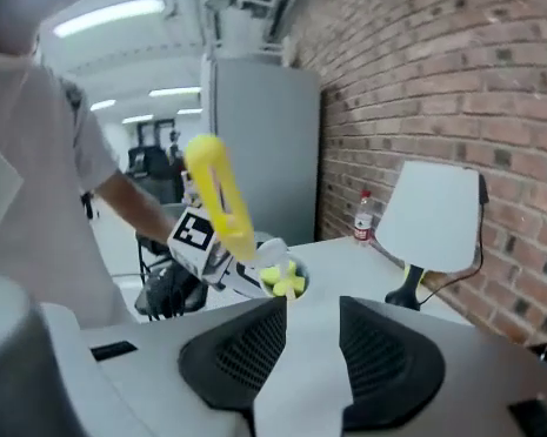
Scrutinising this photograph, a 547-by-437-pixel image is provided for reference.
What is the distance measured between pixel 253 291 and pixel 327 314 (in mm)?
245

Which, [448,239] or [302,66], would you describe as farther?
[302,66]

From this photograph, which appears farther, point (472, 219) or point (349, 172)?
point (349, 172)

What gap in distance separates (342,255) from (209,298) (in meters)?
0.458

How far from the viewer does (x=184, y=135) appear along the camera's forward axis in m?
4.291

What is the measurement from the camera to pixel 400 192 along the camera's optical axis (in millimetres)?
275

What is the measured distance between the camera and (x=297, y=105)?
0.752 m

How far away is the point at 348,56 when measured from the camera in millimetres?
572

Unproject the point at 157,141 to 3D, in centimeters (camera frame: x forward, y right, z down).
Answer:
(425.1, -314.7, -195.6)

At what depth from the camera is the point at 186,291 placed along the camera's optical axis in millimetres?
894

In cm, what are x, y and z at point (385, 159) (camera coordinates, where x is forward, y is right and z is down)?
(51.5, 38.0, -20.8)

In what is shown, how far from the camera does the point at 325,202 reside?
0.996 meters

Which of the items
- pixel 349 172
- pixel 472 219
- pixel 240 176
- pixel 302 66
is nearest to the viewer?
pixel 472 219

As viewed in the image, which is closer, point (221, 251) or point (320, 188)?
point (221, 251)

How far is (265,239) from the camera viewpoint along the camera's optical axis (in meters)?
0.310

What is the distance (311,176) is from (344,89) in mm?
462

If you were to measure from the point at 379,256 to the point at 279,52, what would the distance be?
1.600 metres

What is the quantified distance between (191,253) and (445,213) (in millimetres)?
388

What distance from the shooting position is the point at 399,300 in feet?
1.150

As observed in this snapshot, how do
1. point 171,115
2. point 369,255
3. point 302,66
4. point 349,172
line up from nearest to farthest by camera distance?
point 369,255
point 349,172
point 302,66
point 171,115

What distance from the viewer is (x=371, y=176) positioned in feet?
1.971

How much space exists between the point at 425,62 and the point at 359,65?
328 millimetres

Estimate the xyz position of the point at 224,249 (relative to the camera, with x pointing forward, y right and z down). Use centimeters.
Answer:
(27.7, -7.7, 4.8)
